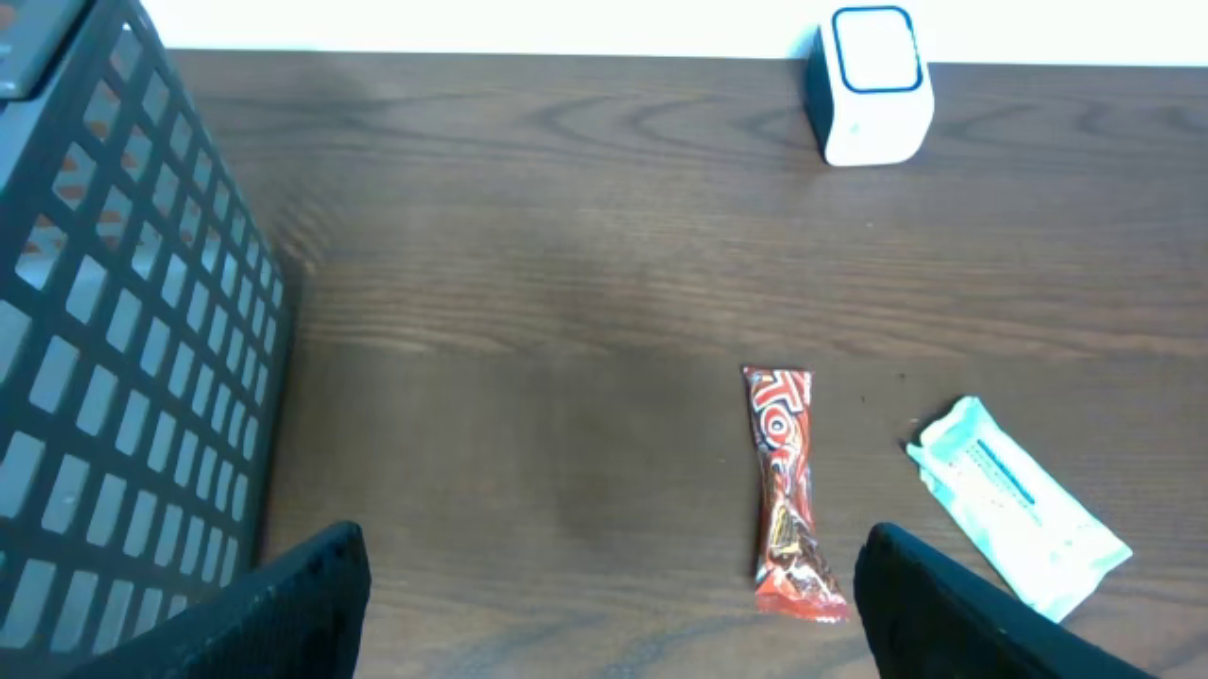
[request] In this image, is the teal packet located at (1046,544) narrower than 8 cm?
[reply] yes
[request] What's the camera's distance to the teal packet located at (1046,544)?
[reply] 14.6 in or so.
